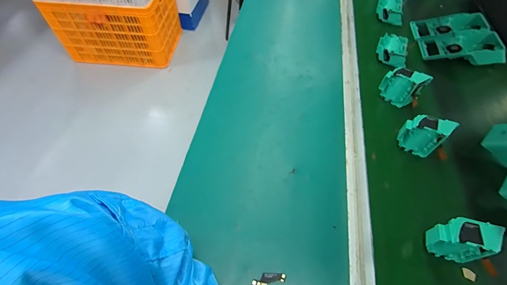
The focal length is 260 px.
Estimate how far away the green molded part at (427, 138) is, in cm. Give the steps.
Opposite edges: (398, 145), (459, 123)
Physical size ~ 12.0 cm
Apparent size = sqrt((459 - 398)**2 + (145 - 123)**2) = 65 px
Depth = focal length * physical size / apparent size = 260 * 12.0 / 65 = 48.0 cm
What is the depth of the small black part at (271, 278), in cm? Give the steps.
Opposite edges: (260, 278), (286, 278)
Physical size ~ 3.8 cm
Apparent size = 286 - 260 = 26 px
Depth = focal length * physical size / apparent size = 260 * 3.8 / 26 = 38.0 cm
